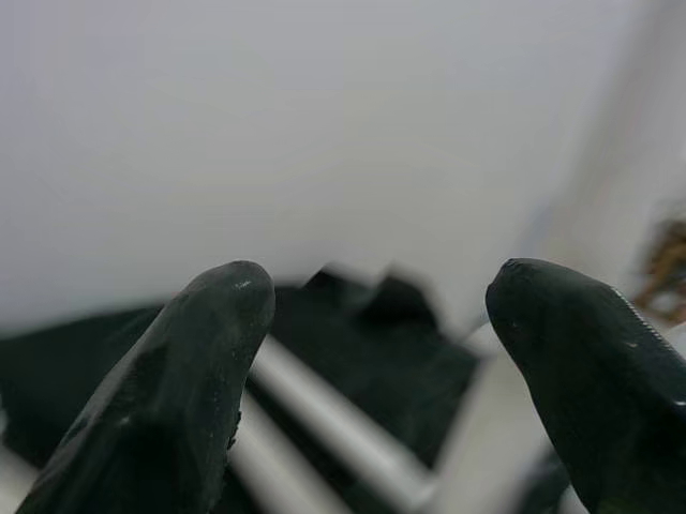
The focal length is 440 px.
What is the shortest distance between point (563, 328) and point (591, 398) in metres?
0.01

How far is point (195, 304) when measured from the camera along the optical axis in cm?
7.5

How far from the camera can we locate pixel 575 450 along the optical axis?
0.07 metres

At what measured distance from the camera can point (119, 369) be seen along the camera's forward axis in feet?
0.20

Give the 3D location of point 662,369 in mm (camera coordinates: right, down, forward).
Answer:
(45, 16, 61)

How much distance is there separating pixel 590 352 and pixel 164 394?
0.07m

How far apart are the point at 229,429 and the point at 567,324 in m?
0.06

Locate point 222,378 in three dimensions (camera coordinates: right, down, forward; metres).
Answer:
(-0.021, 0.020, 0.071)

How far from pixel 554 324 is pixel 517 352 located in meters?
0.02

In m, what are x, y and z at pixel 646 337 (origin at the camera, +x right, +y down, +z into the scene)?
(0.045, 0.012, 0.065)

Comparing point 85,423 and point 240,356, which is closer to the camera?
point 85,423

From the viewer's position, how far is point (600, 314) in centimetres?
6.7

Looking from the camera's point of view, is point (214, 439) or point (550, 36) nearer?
point (214, 439)

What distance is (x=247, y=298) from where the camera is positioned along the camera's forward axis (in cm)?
8.7

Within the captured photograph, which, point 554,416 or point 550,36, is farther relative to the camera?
point 550,36

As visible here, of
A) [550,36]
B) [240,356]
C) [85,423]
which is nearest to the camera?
[85,423]

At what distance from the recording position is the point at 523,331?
0.09 m

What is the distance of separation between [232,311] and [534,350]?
0.193 feet

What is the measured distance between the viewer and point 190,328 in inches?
2.71

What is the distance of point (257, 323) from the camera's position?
0.301 ft

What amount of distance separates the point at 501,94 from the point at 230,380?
0.89 meters

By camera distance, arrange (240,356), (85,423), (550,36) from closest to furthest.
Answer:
(85,423), (240,356), (550,36)

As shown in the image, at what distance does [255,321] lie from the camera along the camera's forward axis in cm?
9.0
